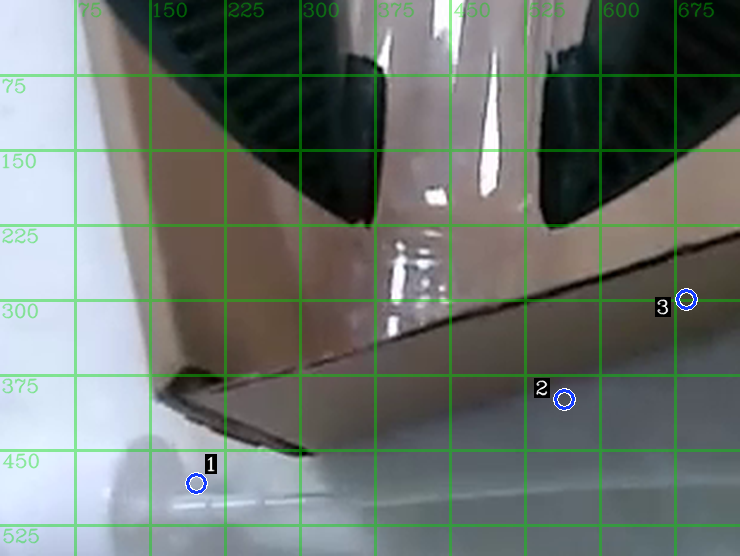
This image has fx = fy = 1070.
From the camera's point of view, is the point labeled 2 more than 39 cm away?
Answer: nope
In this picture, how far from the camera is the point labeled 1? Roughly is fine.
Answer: 18 cm
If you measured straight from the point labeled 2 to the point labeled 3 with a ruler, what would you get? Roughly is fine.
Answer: 3 cm
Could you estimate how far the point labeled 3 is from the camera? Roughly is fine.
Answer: 14 cm
